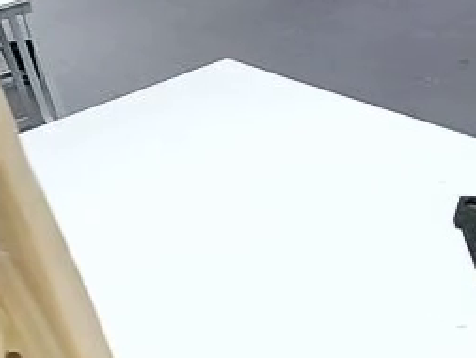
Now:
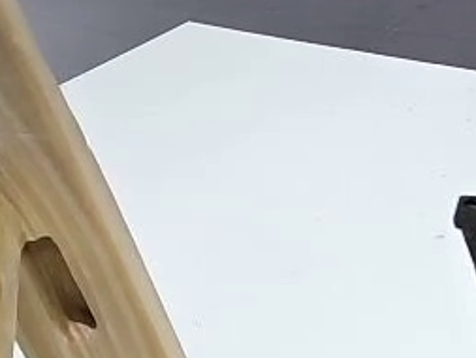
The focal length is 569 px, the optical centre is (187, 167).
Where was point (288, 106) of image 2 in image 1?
[314, 161]
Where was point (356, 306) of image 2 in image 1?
out of view
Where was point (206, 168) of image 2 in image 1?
[221, 217]
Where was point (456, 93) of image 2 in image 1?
out of view
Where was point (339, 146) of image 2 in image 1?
[361, 212]
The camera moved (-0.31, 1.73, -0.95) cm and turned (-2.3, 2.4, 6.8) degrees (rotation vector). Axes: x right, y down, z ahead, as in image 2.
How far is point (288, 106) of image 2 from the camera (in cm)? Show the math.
Same point in image 1: (314, 161)
Lens distortion: small
Corrected for the turn = (314, 161) rotated by (2.3, -2.4, -6.8) degrees = (287, 125)
Shift in y = 125 − 106 = 19 px
Pixels from centre = 125 − 167 = -42 px
Depth = (focal length × move down − pixels from centre × move ahead) / shift = (569 × 1.73 − (-42) × (-0.95)) / 19 = (984.37 − 39.9) / 19 = 944.47 / 19 = 49.7 cm
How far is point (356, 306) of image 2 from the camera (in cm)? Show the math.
Same point in image 1: out of view, so can't triangulate
Depth ≈ 28.4 cm
